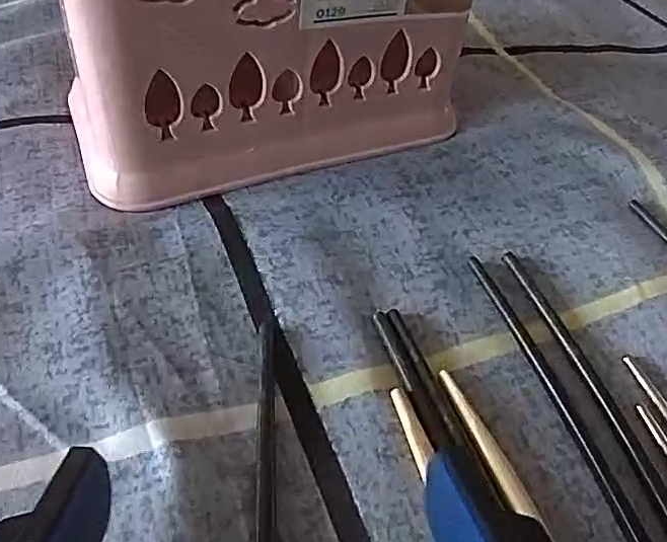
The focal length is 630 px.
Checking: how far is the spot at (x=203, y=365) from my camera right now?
The depth of the spot at (x=203, y=365) is 0.16m.
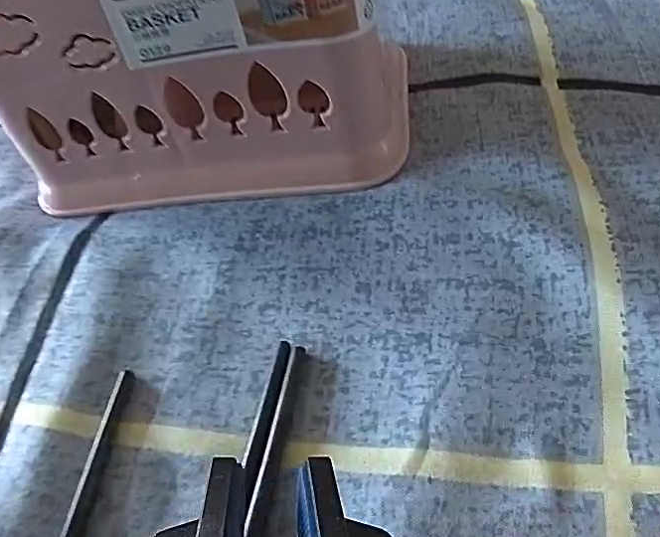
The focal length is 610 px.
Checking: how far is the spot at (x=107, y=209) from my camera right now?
The depth of the spot at (x=107, y=209) is 0.21m.
